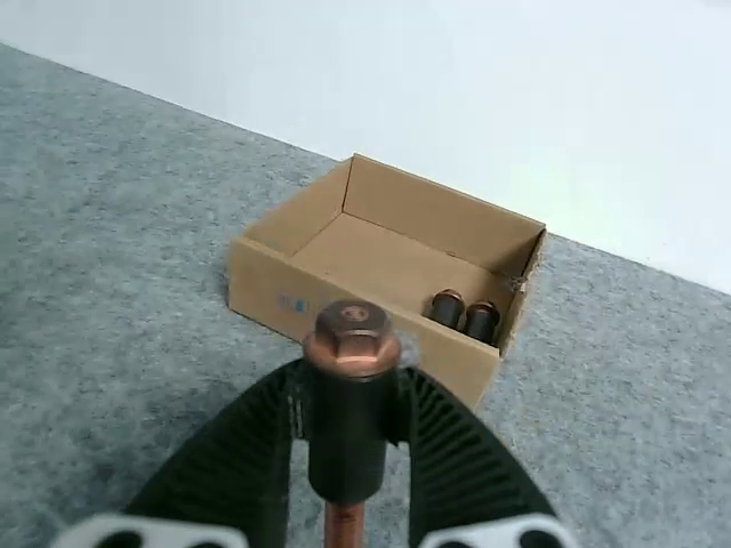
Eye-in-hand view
In this image, which is closer: the copper-headed bolt located at (352, 338) or the spot at pixel (398, 238)? The copper-headed bolt located at (352, 338).
Next, the distance between the copper-headed bolt located at (352, 338) and the dark sleeve located at (345, 438). Use centimeters. A rough figure will do. Don't use digits. Two centimetres.
In this picture, how far from the camera is the dark sleeve located at (345, 438)? Use centimeters. A rough figure will do. Don't use digits. Eleven centimetres.
What's the distance to the spot at pixel (147, 236) from the camera position? Use centimeters. A rough figure will do. Don't use digits. Thirty-four centimetres.
Which is closer to the camera if you compare the spot at pixel (344, 500) and the spot at pixel (81, 247)? The spot at pixel (344, 500).
What depth does the camera see the spot at pixel (178, 142) at? Use centimeters. A rough figure will do. Don't use digits. Forty-five centimetres.
